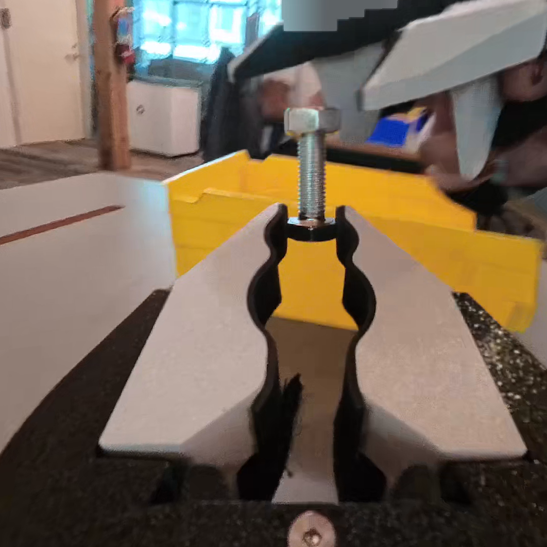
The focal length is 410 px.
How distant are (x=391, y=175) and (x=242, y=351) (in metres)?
0.434

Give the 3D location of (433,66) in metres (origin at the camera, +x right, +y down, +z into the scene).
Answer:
(0.042, -0.054, 0.102)

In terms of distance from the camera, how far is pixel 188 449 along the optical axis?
66mm

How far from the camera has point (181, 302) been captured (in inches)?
3.68

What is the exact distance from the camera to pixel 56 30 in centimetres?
431.3

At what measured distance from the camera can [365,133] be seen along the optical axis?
19.2cm

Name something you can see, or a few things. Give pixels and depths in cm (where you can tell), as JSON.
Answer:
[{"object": "yellow bin", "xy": [402, 240]}, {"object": "hex nut", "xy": [309, 121], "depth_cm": 12.4}, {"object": "silver bolt", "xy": [309, 178], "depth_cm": 13.2}]

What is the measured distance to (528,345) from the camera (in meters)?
0.346

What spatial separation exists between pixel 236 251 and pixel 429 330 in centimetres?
5.2

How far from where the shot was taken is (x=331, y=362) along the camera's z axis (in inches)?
11.90

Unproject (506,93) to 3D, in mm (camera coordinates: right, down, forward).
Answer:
(85, -65, 140)

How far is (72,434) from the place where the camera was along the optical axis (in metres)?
0.069

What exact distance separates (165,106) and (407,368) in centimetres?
472.2

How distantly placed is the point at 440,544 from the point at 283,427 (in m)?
0.202

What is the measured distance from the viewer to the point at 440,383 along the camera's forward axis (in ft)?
0.237

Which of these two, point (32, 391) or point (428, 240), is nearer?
point (32, 391)
